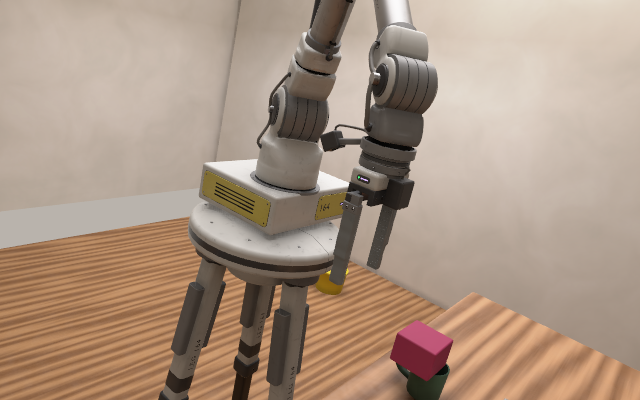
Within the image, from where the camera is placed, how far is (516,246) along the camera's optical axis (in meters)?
2.599

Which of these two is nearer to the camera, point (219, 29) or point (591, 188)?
point (591, 188)

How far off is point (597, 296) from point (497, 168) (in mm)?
777

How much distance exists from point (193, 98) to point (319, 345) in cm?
214.3

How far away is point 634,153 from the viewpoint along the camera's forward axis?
7.342ft

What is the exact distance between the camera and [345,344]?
2326mm

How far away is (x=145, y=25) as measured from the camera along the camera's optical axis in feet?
10.271

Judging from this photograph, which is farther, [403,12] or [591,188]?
[591,188]

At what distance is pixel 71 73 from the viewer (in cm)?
288.1

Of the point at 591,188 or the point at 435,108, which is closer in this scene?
the point at 591,188

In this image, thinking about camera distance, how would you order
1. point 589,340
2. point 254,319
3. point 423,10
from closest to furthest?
1. point 254,319
2. point 589,340
3. point 423,10

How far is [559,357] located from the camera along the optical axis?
3.435 feet

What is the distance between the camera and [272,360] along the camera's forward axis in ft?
3.528

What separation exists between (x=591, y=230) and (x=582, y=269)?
19.8 centimetres

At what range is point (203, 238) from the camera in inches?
38.35

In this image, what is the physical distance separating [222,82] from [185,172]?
0.737 meters

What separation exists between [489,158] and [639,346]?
111.9 centimetres

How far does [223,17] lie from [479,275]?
97.23 inches

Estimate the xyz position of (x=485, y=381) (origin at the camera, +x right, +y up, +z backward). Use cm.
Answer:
(30.0, -32.9, -90.5)

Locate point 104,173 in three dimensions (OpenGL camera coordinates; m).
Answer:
(-1.412, 0.174, -3.271)

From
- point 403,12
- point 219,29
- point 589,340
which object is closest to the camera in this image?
point 403,12

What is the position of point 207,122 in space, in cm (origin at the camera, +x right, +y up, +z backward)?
(-85.6, 58.9, -379.6)

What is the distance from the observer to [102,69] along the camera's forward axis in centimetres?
301.5
